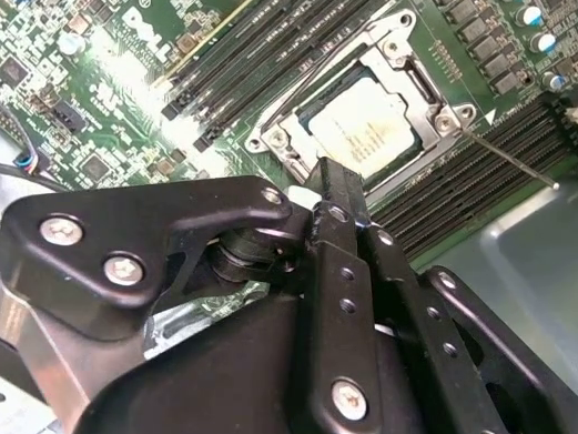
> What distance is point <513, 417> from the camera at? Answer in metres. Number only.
0.099
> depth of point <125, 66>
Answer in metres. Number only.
0.213
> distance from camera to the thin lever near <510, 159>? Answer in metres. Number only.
0.228
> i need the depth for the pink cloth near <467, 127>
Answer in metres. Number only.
Pink cloth not visible.
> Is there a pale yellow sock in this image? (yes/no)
No.
